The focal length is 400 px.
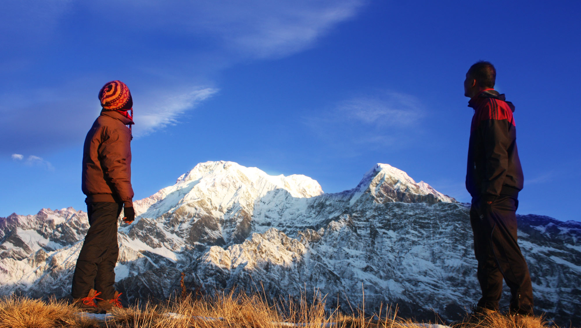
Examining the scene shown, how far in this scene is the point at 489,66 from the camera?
598 cm

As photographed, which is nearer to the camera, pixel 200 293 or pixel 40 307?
pixel 40 307

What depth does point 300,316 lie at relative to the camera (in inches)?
201

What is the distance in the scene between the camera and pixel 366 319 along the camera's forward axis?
5027 millimetres

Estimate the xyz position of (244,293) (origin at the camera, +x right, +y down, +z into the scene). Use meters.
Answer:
(-0.65, 1.84, 5.67)

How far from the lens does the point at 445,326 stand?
15.5 ft

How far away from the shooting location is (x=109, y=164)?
6180 millimetres

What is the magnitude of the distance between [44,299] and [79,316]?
2.68 m

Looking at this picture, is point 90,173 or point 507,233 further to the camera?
point 90,173

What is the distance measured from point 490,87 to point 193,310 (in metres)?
5.35

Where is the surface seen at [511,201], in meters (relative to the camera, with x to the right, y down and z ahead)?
(2.97, 0.50, 5.36)

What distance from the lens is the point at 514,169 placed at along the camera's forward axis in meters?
5.34

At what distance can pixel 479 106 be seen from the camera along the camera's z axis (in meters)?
5.68

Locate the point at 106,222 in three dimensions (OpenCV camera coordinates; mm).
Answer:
(-2881, 906, 6246)

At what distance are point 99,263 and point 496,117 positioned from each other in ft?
20.7

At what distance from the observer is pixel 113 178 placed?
614cm

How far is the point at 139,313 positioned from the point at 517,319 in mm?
4521

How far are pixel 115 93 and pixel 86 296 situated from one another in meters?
3.30

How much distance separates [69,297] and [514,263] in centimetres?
688

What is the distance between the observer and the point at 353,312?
16.7 feet

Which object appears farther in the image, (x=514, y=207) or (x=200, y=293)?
(x=200, y=293)
